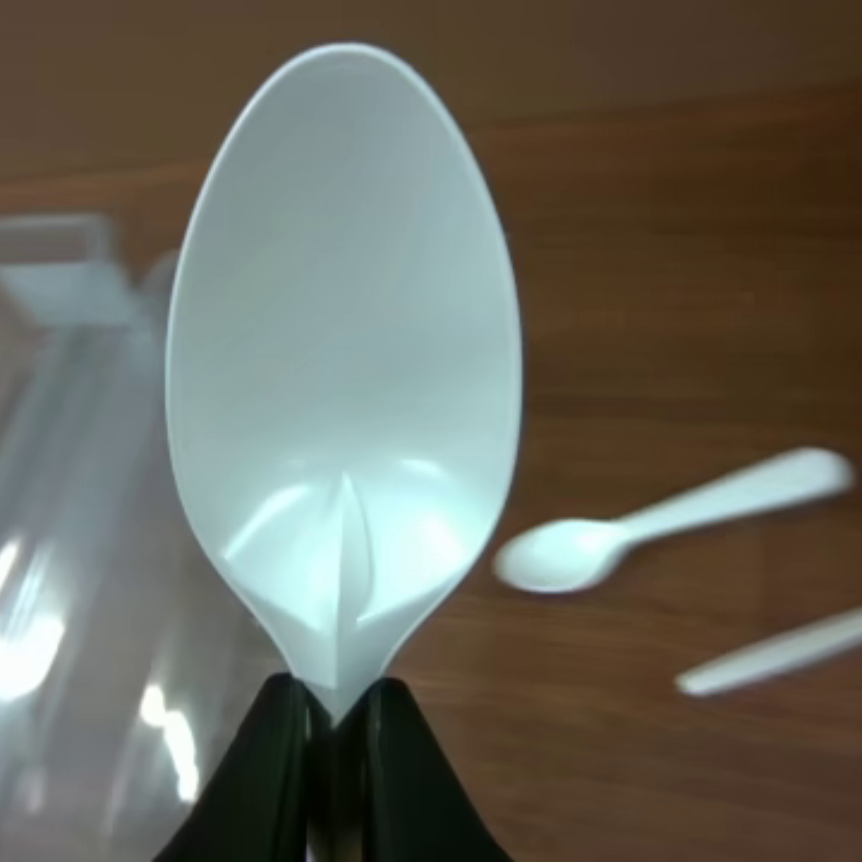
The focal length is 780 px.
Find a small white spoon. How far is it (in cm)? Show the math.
Location: (559, 559)
Opposite edges: (499, 575), (851, 471)
Span in the image = √((851 - 499)² + (575 - 471)²) = 367 px
Real span ≈ 16.4 cm
Distance from the camera = focal length · real span / span in the image = 780 · 16.4 / 367 = 34.9 cm
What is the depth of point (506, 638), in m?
0.35
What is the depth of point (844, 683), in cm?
30.6
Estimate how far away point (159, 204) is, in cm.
57.6
